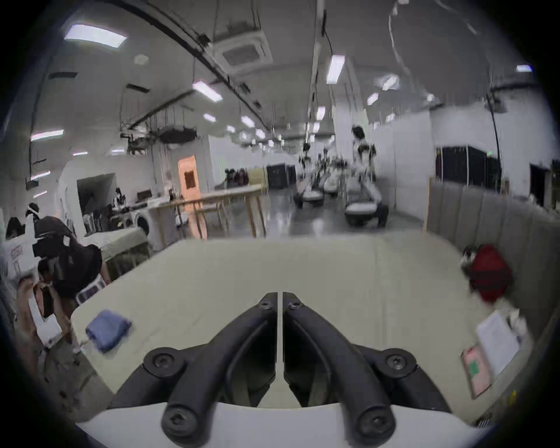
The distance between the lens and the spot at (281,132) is 7.7m.
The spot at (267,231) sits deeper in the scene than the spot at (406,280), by 2.3m.
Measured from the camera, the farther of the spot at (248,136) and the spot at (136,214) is the spot at (248,136).
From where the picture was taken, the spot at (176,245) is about 1.2m away.
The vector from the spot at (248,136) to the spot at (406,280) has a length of 8.7m.
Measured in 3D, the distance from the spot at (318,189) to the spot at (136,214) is 4.3m.
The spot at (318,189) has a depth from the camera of 4.4m.
